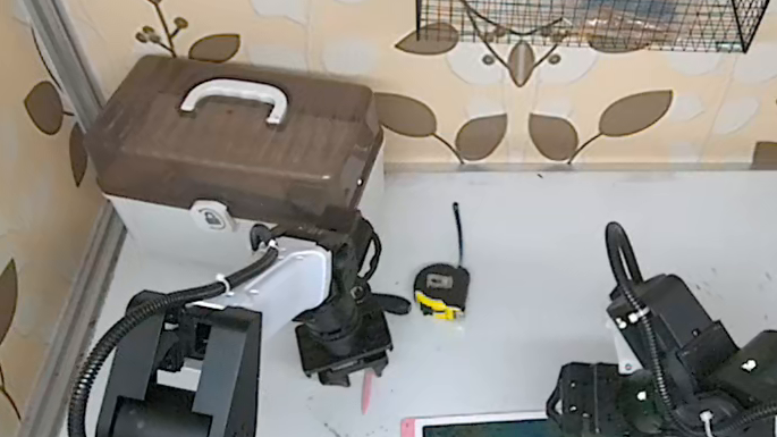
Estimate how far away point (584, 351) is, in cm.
104.3
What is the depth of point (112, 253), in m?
1.161
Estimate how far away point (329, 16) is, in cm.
104.9
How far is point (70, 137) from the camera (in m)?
1.144
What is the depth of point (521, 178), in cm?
123.7
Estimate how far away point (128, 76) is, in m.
1.041
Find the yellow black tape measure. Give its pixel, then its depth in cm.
(441, 292), 107.1 cm
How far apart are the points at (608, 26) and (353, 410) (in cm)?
52.7
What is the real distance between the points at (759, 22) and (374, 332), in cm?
52.5
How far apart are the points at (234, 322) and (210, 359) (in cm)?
2.9
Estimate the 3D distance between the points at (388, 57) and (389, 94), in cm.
7.5
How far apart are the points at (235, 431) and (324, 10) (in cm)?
63.8
